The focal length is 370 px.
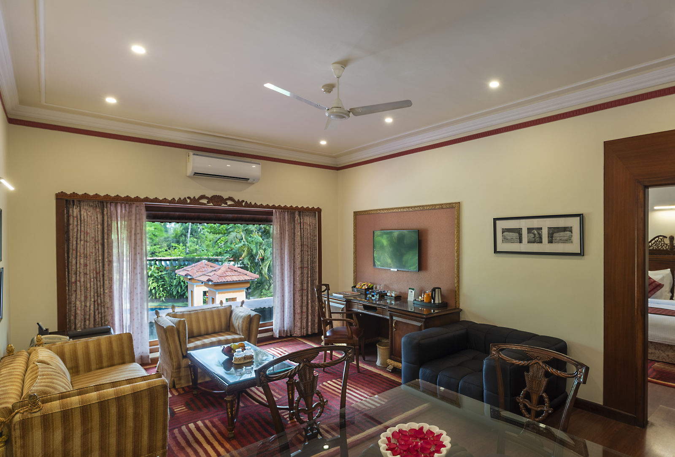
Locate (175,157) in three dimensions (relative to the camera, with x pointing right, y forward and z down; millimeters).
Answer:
(-2179, 4984, -960)

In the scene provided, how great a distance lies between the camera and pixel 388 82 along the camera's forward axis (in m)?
3.43

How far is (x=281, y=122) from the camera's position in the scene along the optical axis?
4.58 m

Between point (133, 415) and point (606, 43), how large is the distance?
13.5 ft

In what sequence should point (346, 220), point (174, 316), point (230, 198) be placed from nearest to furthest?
1. point (174, 316)
2. point (230, 198)
3. point (346, 220)

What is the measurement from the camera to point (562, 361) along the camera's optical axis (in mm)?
3549

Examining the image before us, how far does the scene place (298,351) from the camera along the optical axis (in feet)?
6.55

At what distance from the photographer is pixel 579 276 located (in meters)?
3.56

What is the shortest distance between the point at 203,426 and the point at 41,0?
336 cm

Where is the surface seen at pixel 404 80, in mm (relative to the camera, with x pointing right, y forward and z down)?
(614, 3396, -1359)

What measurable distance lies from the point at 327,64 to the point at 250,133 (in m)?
2.32

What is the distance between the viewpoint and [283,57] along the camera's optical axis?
295cm

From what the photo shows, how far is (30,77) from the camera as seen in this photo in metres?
3.26

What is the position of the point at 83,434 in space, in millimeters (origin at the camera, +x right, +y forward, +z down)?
(-1448, 2111, 1175)

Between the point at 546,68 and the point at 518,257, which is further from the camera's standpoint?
the point at 518,257

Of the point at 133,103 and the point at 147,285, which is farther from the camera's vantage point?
the point at 147,285

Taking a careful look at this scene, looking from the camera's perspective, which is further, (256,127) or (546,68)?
(256,127)

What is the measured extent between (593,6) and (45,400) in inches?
157

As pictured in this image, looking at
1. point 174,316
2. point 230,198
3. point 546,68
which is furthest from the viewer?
point 230,198

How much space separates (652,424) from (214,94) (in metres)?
5.02

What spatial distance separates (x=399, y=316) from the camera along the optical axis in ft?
14.8

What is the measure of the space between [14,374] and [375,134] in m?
4.44

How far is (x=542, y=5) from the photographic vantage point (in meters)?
2.29
